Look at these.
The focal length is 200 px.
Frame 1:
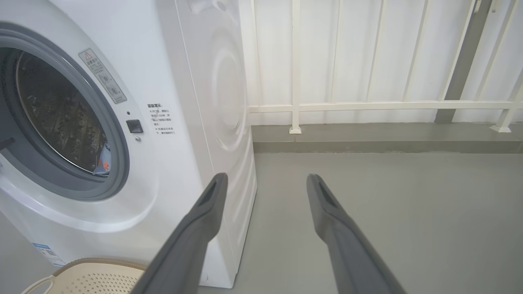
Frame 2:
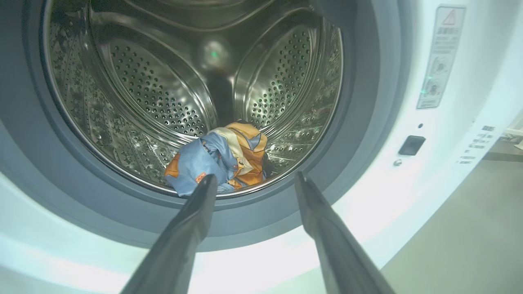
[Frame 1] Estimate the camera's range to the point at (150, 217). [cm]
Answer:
40.3 centimeters
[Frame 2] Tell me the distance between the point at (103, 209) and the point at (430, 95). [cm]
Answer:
32.8 centimeters
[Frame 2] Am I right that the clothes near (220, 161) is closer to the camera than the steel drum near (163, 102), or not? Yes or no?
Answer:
yes
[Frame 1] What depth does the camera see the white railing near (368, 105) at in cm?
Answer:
112.0 centimeters
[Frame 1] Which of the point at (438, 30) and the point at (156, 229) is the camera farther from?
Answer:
the point at (438, 30)
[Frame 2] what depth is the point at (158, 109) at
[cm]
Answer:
49.3 centimeters
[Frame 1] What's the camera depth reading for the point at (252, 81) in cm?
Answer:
117.9 centimeters
